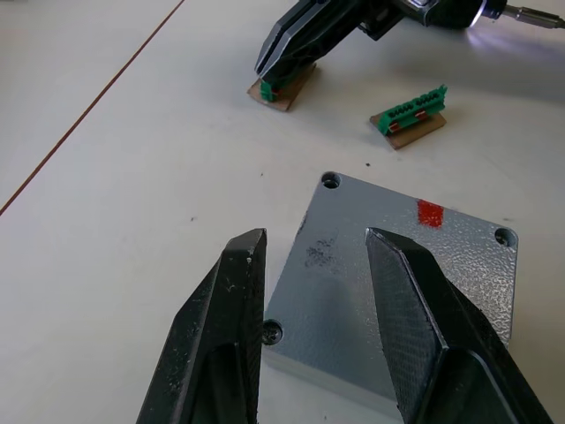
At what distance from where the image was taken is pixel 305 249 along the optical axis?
0.414ft

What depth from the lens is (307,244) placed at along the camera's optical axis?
0.127 m

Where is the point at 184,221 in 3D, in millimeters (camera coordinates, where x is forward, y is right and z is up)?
(190, -54, -6)

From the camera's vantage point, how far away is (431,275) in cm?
7.1

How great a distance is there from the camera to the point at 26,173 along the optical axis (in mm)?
204

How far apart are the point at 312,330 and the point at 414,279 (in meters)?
0.052

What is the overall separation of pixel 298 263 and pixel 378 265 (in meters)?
0.036

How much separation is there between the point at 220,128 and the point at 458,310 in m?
0.189

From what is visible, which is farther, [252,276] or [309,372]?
[309,372]

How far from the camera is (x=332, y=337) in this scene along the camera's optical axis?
111 millimetres

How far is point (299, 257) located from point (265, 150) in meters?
0.106

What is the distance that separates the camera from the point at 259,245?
8.8 cm

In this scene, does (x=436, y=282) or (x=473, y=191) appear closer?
(x=436, y=282)

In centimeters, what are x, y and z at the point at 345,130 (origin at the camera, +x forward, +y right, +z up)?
(22.4, 4.1, 5.2)

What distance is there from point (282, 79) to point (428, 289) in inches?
7.32

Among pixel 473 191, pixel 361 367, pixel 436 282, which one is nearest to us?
pixel 436 282

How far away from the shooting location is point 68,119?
0.225 meters

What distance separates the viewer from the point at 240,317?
0.204 feet

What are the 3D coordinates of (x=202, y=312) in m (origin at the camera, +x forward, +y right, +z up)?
(0.066, -0.015, -0.019)

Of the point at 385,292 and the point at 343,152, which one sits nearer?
the point at 385,292

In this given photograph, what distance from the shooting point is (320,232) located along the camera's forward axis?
129 mm

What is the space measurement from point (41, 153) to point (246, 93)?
0.135m

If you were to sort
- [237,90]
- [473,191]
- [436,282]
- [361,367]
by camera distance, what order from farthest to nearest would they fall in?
1. [237,90]
2. [473,191]
3. [361,367]
4. [436,282]
